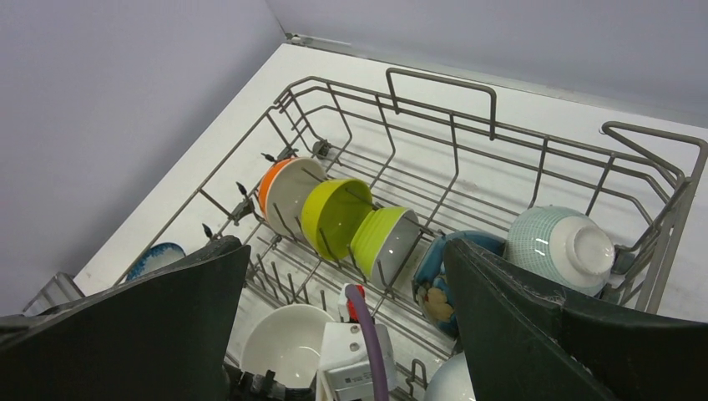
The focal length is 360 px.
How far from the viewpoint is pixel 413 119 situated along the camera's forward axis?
25.35 inches

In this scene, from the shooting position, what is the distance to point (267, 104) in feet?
2.63

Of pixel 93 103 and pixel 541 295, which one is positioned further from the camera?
pixel 93 103

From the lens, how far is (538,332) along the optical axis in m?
0.08

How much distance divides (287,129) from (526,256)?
0.52 metres

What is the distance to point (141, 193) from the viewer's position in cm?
80.5

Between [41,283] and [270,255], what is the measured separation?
1.651 feet

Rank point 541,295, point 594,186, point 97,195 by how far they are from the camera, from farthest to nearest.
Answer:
point 97,195, point 594,186, point 541,295

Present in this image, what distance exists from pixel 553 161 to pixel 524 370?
51.6 centimetres

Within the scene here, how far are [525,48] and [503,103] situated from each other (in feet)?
0.31

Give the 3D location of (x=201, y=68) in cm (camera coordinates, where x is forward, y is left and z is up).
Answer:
(81.2, 33.8, 29.5)

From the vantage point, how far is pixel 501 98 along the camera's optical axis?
0.61 meters

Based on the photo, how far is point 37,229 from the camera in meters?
0.67

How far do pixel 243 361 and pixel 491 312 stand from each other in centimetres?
35.3

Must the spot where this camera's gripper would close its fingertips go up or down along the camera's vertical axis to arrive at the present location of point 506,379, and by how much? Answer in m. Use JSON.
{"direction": "down", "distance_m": 0.028}

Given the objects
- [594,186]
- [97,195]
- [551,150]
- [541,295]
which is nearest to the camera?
[541,295]

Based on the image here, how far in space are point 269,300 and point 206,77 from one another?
55.8 centimetres

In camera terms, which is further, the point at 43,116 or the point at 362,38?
the point at 362,38

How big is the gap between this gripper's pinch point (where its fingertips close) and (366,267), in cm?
27.1

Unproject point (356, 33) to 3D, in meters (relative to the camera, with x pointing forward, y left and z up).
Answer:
(0.797, -0.012, 0.366)

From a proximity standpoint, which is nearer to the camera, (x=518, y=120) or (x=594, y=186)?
(x=594, y=186)

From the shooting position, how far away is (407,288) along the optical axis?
49.2 cm

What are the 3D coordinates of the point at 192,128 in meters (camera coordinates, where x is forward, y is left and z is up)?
(0.847, 0.373, 0.168)

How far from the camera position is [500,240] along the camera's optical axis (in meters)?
0.38

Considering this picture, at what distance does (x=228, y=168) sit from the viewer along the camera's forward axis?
2.409ft

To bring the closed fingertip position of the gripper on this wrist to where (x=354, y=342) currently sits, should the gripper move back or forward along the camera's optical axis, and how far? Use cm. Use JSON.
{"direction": "forward", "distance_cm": 7.6}

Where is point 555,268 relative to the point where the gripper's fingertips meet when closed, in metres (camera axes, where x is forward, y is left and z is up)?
(0.202, -0.203, -0.049)
